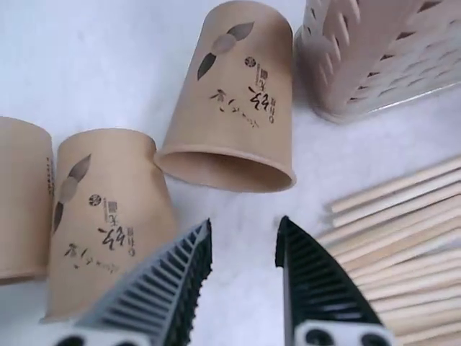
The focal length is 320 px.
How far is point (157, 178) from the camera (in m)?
0.18
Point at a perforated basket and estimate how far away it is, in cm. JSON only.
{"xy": [372, 55], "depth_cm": 12.9}
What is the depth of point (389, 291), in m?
0.18
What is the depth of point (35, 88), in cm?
23.2
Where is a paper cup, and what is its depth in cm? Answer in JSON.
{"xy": [227, 142], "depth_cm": 13.6}
